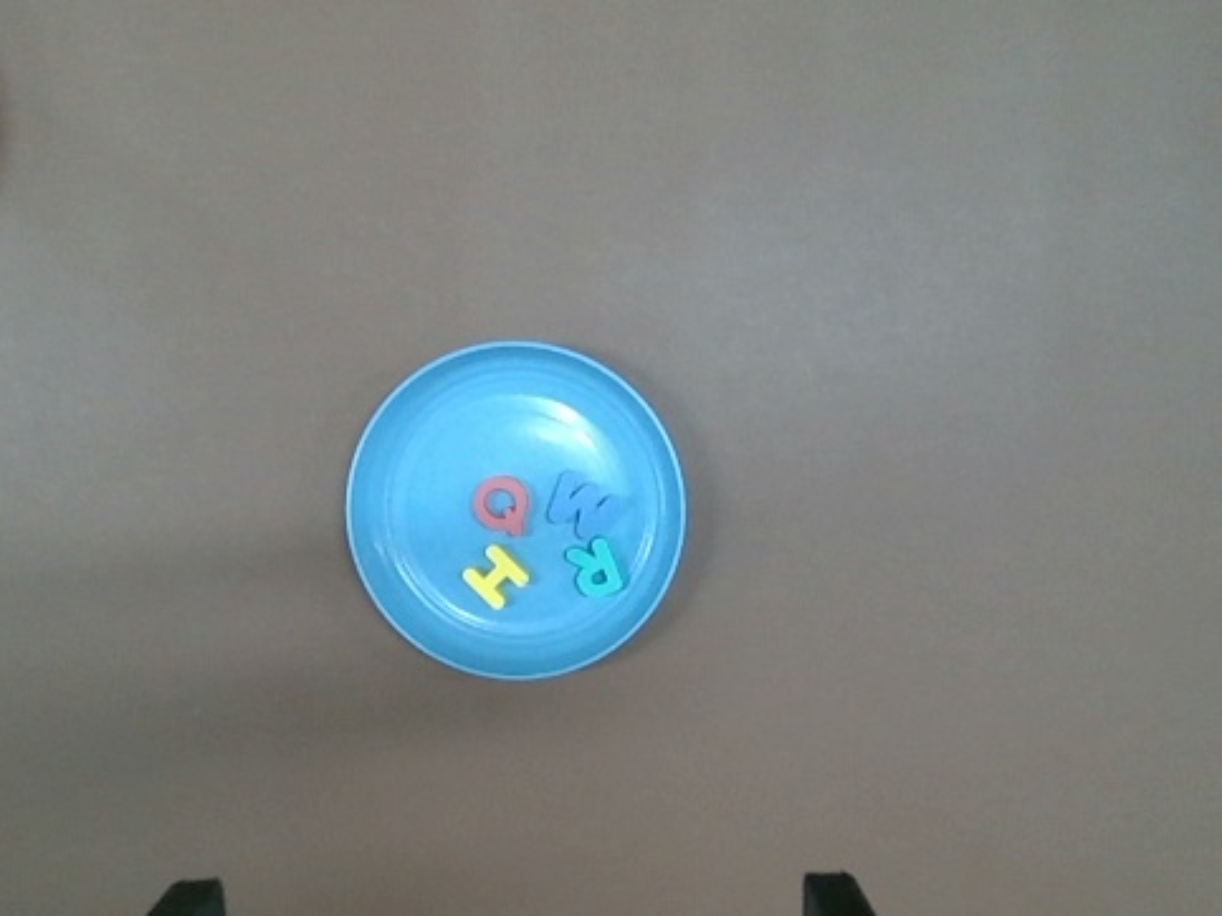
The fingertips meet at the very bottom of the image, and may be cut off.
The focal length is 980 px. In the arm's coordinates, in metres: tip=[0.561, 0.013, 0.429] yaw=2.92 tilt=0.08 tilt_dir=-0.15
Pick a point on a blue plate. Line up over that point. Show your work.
Blue plate: pixel (517, 479)
Spot straight below the gripper: (616, 546)
Gap right in the picture ~ -0.058 m
Gap up in the picture ~ 0.040 m
Picture right, in the arm's axes = (cos(yaw), sin(yaw)) = (cos(2.92), sin(2.92)) = (-0.976, 0.220)
Picture up, in the arm's axes = (-sin(yaw), cos(yaw)) = (-0.220, -0.976)
Move = gap right * picture right + gap up * picture up = -0.058 * (-0.976, 0.220) + 0.040 * (-0.220, -0.976) = (0.048, -0.052) m
Goal = tip + move = (0.561, 0.013) + (0.048, -0.052) = (0.609, -0.039) m
Distance to move = sqrt(0.048**2 + (-0.052)**2) = 0.071 m
Lined up before the move (within 0.02 m)? 0.071 >= 0.02, so no
